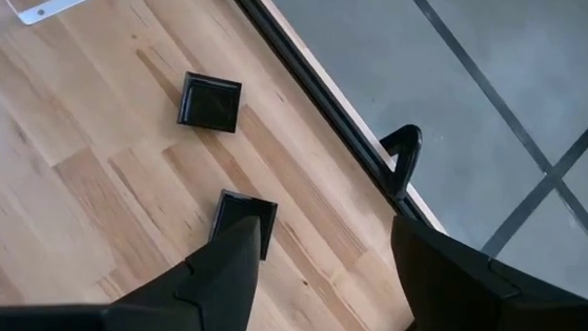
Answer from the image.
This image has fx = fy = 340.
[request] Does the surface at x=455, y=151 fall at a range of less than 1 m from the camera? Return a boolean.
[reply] false
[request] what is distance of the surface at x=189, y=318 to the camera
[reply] The camera is 0.05 m from the surface at x=189, y=318.
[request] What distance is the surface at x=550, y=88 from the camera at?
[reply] Looks like 1.86 m.
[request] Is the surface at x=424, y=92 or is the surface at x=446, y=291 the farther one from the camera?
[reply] The surface at x=424, y=92 is more distant.
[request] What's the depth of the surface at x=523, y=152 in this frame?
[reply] I'd say 1.69 m.
